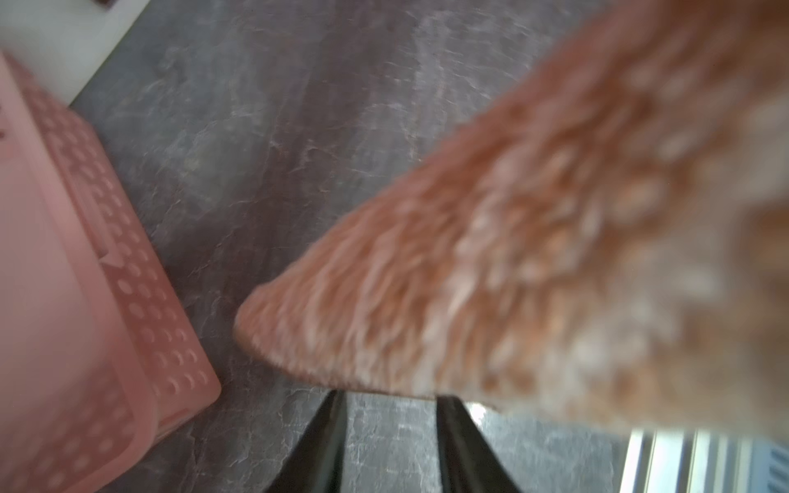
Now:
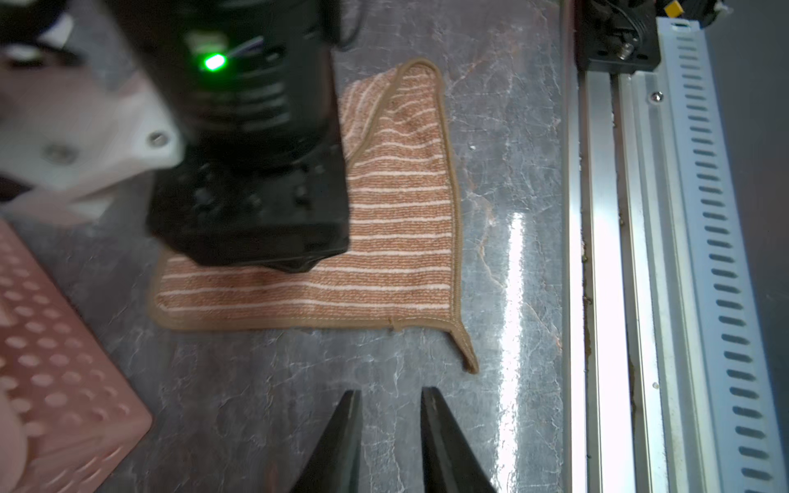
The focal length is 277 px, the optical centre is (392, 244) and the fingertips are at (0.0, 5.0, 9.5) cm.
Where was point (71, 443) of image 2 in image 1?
[175, 413]
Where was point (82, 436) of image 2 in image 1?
[177, 407]
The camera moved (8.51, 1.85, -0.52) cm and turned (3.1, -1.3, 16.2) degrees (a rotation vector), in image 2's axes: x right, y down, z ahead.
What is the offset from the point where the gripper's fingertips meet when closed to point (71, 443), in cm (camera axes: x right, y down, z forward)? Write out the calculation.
Same point in image 1: (175, 413)
Lens distortion: small
Corrected for the turn = (175, 413) rotated by (-3.1, 1.3, -16.2) degrees = (235, 487)
Disparity in x = 235 - 71 = 164 px
Pixels from centre = 235 - 392 = -157 px
Depth = (focal length · move right - pixels from centre · move ahead) / disparity = (277 · 8.51 - (-157) · (-0.52)) / 164 = (2357.27 - 81.64) / 164 = 2275.63 / 164 = 13.9 cm
Right of the camera ≈ -16.2 cm
Down from the camera ≈ 9.4 cm
From the fingertips = (right, down, depth) - fingertips = (-16.2, 9.4, 13.9) - (0.0, 5.0, 9.5) = (-16.2, 4.4, 4.4) cm
Between the fingers? no
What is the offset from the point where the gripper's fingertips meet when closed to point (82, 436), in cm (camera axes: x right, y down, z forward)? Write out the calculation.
Same point in image 1: (177, 407)
Lens distortion: small
Corrected for the turn = (177, 407) rotated by (-3.1, 1.3, -16.2) degrees = (236, 480)
Disparity in x = 236 - 82 = 154 px
Pixels from centre = 236 - 392 = -156 px
Depth = (focal length · move right - pixels from centre · move ahead) / disparity = (277 · 8.51 - (-156) · (-0.52)) / 154 = (2357.27 - 81.12) / 154 = 2276.15 / 154 = 14.8 cm
Right of the camera ≈ -16.7 cm
Down from the camera ≈ 9.7 cm
From the fingertips = (right, down, depth) - fingertips = (-16.7, 9.7, 14.8) - (0.0, 5.0, 9.5) = (-16.7, 4.7, 5.3) cm
Between the fingers? no
